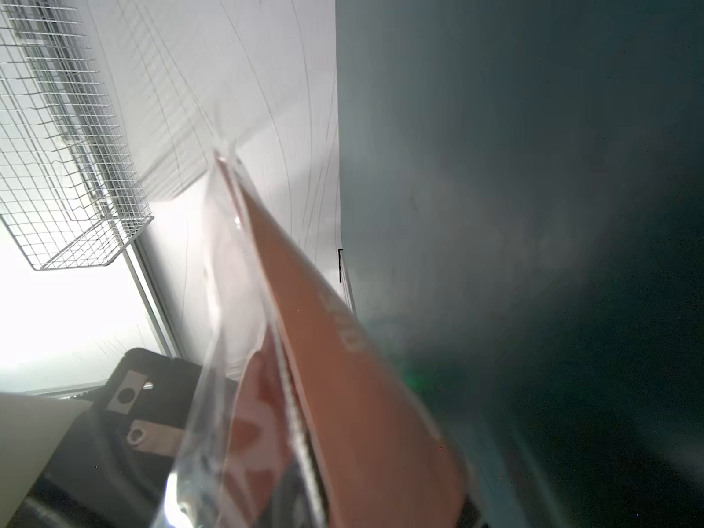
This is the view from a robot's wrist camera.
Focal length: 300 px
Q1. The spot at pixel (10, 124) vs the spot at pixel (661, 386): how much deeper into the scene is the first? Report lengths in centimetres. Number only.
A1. 40.8

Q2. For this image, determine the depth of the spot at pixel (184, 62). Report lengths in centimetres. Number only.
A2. 45.8

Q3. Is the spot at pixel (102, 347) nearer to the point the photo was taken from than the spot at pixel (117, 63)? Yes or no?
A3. no

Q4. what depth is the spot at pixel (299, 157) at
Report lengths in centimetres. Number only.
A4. 54.9

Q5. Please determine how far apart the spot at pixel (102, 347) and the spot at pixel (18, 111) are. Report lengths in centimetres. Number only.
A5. 46.3

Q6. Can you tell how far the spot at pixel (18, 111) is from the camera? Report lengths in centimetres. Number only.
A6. 44.5

